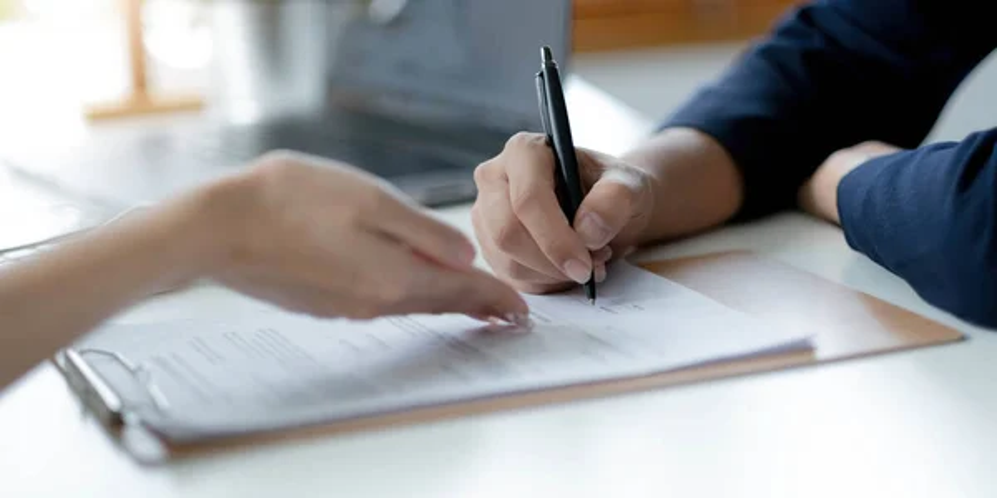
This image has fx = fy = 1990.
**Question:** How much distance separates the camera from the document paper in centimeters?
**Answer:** 76.5 centimetres

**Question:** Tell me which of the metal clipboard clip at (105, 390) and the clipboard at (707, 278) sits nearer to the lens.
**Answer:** The metal clipboard clip

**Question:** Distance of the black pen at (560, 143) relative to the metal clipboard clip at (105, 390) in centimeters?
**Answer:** 22.3 centimetres

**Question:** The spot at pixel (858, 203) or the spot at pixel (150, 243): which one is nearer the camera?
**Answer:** The spot at pixel (150, 243)

